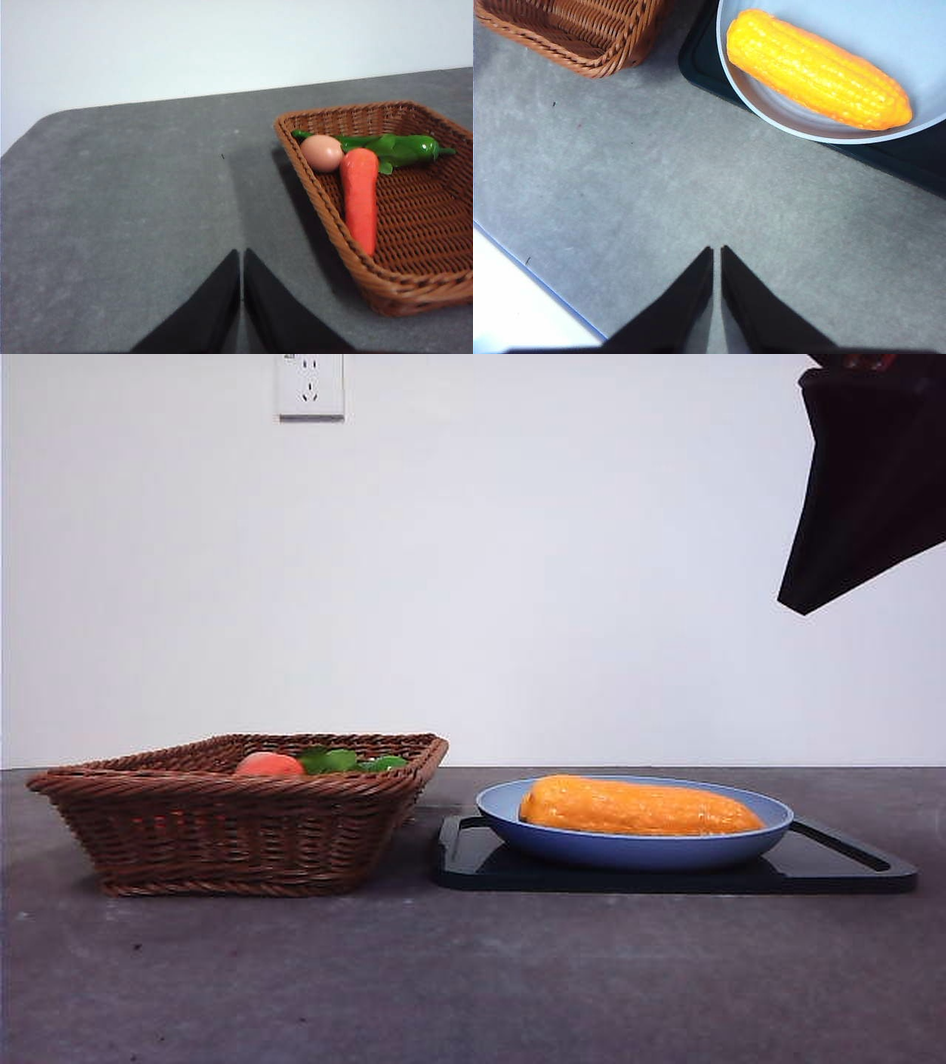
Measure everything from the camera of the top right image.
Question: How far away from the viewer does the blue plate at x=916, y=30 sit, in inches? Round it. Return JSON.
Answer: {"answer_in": 9}

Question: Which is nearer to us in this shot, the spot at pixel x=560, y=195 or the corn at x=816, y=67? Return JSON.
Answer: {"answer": "corn at x=816, y=67"}

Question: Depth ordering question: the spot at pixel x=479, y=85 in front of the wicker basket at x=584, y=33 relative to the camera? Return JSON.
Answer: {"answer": false}

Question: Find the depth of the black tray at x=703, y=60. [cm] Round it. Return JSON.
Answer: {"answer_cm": 29}

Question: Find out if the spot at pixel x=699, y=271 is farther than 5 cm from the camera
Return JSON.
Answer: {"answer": true}

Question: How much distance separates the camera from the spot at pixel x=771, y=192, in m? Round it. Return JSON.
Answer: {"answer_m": 0.25}

